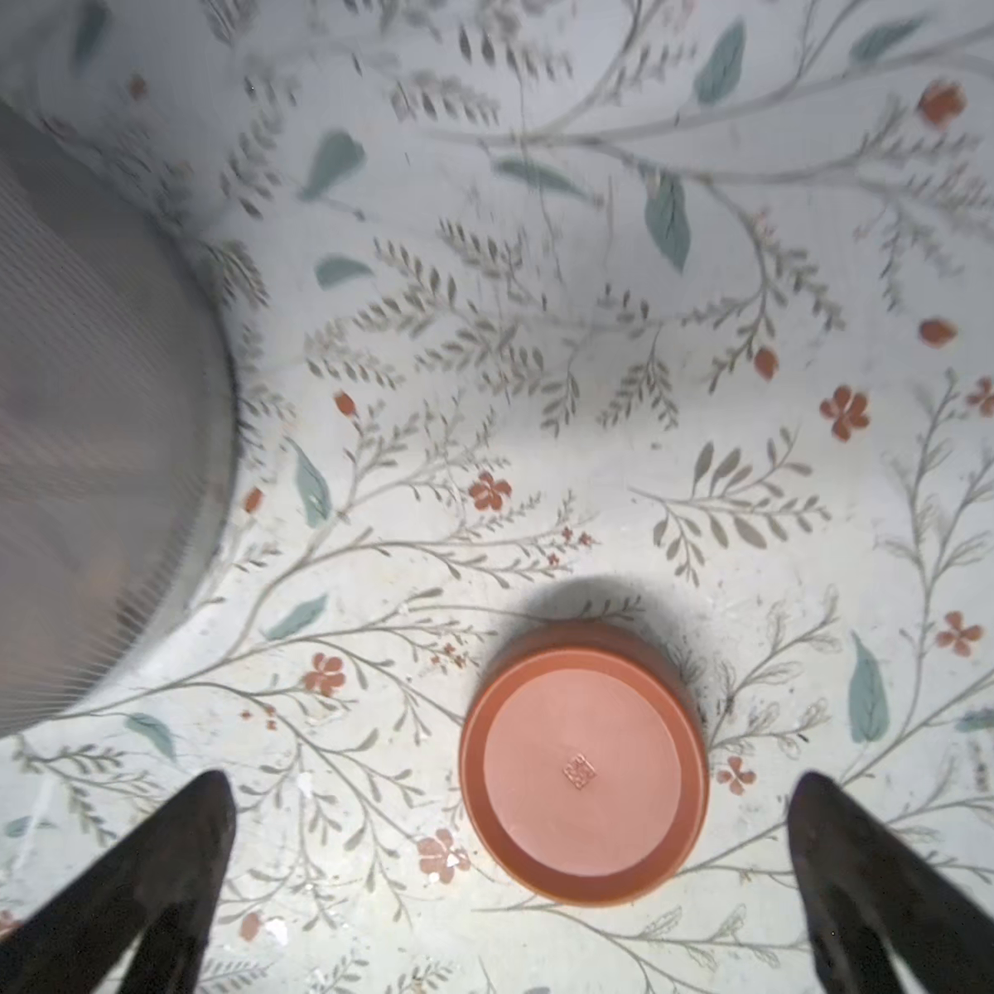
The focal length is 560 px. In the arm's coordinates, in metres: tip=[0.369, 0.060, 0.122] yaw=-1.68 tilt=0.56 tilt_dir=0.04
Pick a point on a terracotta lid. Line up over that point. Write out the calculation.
Terracotta lid: pixel (581, 757)
Spot straight below the gripper: (546, 674)
Error right in the picture ≈ 0.012 m
Error up in the picture ≈ -0.026 m
Picture right, in the arm's axes = (cos(yaw), sin(yaw)) = (cos(-1.68), sin(-1.68)) = (-0.109, -0.994)
Picture up, in the arm's axes = (-sin(yaw), cos(yaw)) = (0.994, -0.109)
Move = error right × picture right + error up × picture up = 0.012 × (-0.109, -0.994) + (-0.026) × (0.994, -0.109) = (-0.027, -0.009) m
New position = tip + move = (0.369, 0.060) + (-0.027, -0.009) = (0.342, 0.051) m
Distance to move = √((-0.027)² + (-0.009)²) = 0.028 m
Lined up already (within 0.02 m)? 0.028 ≥ 0.02, so no
